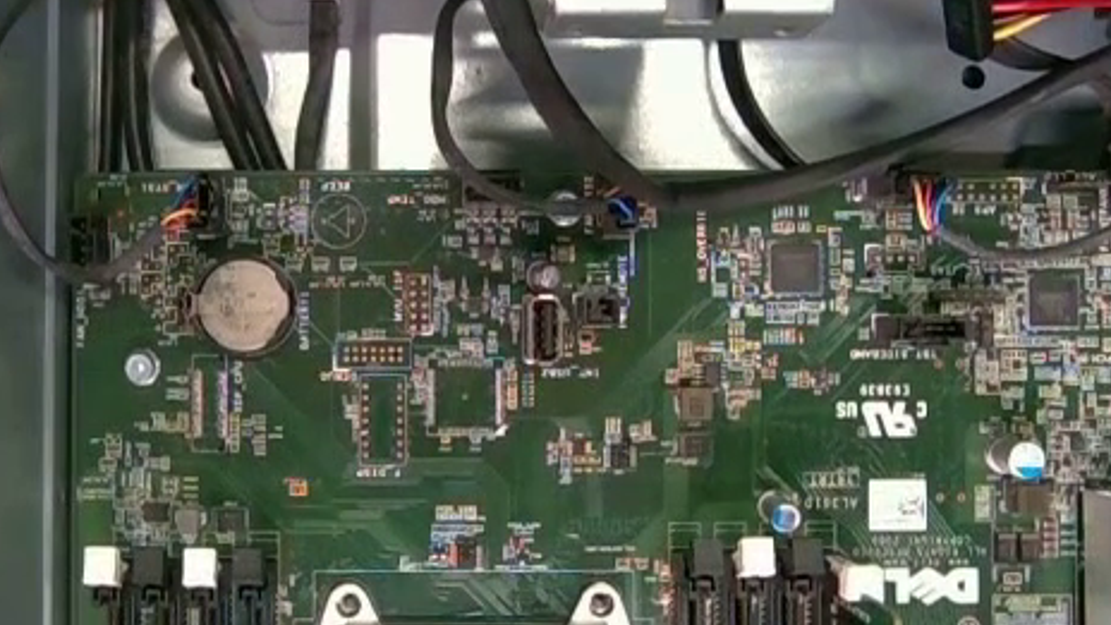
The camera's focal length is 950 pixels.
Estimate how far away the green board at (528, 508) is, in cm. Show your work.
Real size: about 22.4 cm
Edges: (76, 496), (1076, 524)
Size in pixels = sqrt((1076 - 76)^2 + (524 - 496)^2) = 1000 px
Depth = focal length * real size / size in pixels = 950 * 22.4 / 1000 = 21.3 cm
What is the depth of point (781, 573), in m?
0.20
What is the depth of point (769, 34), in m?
0.14
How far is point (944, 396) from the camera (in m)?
0.21
